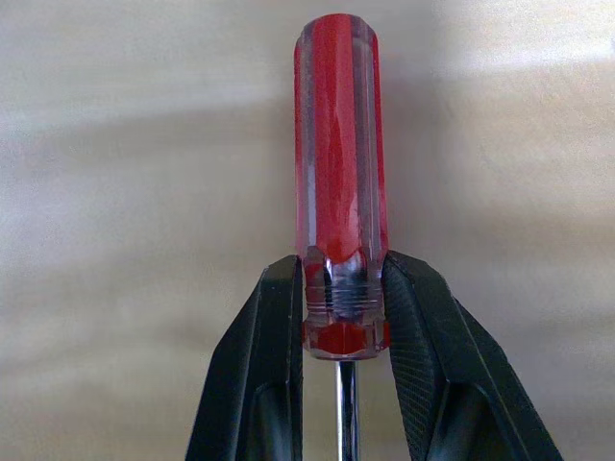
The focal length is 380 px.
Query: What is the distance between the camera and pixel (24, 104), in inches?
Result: 5.0 inches.
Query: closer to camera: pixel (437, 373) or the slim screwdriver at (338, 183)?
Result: Pixel (437, 373).
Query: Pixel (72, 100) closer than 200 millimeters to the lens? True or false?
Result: True.
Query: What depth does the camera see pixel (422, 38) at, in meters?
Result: 0.111 meters.
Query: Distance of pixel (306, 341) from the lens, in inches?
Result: 3.6 inches.
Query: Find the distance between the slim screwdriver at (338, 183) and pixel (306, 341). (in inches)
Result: 1.6 inches.
